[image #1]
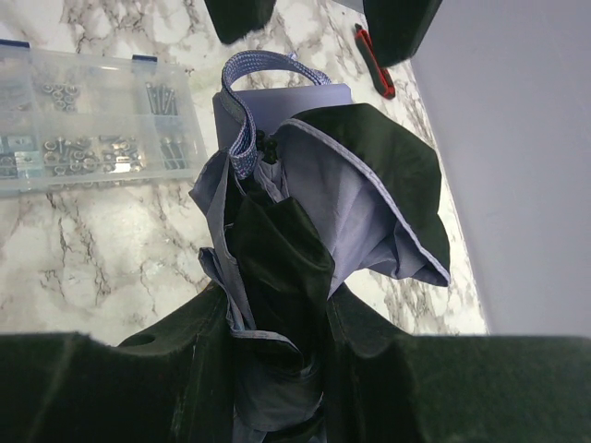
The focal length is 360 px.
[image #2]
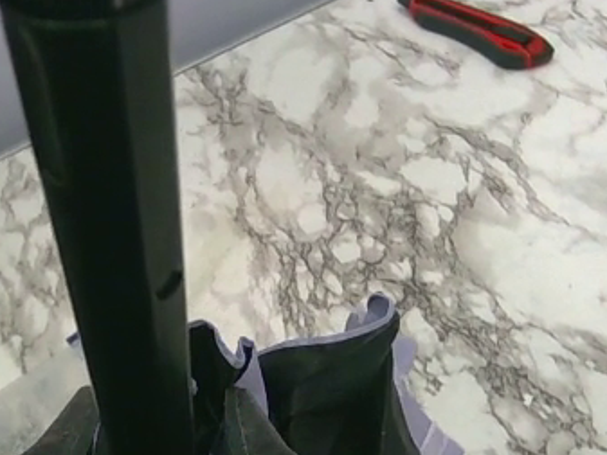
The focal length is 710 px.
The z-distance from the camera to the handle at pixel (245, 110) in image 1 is 0.111 m.
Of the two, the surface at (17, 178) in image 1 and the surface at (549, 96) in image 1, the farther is the surface at (549, 96) in image 1.
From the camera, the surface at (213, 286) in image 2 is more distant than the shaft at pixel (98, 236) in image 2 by 0.492 m.
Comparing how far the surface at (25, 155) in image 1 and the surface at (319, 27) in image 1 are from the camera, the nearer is the surface at (25, 155) in image 1.
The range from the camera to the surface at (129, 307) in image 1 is 0.351 m.
